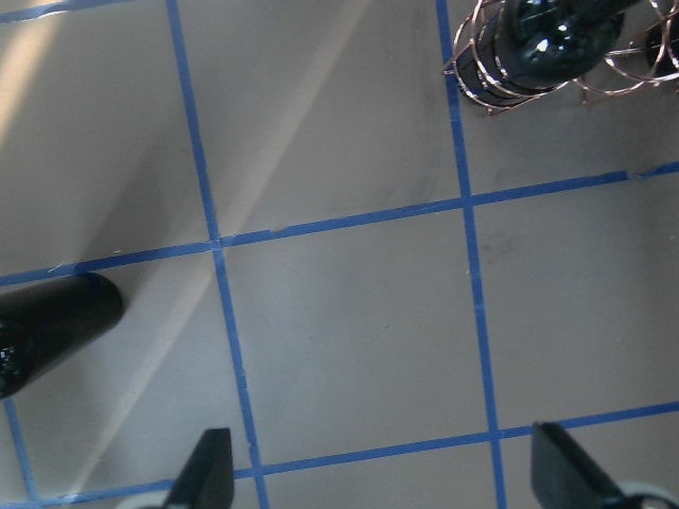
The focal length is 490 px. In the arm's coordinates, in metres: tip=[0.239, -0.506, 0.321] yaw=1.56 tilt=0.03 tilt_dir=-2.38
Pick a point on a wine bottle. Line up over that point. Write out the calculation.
Wine bottle: at (55, 317)
Going straight down, the gripper lands at: (361, 289)
Gap right in the image ≈ -0.238 m
Gap up in the image ≈ -0.003 m
Image right, in the arm's axes = (cos(yaw), sin(yaw)) = (cos(1.56), sin(1.56)) = (0.011, 1.000)
Image up, in the arm's axes = (-sin(yaw), cos(yaw)) = (-1.000, 0.011)
Move = gap right × image right + gap up × image up = -0.238 × (0.011, 1.000) + (-0.003) × (-1.000, 0.011) = (0.000, -0.238) m
Goal = tip + move = (0.239, -0.506) + (0.000, -0.238) = (0.239, -0.744) m
Length of the move = √(0.000² + (-0.238)²) = 0.238 m
Lined up before the move (within 0.02 m)? 0.238 ≥ 0.02, so no
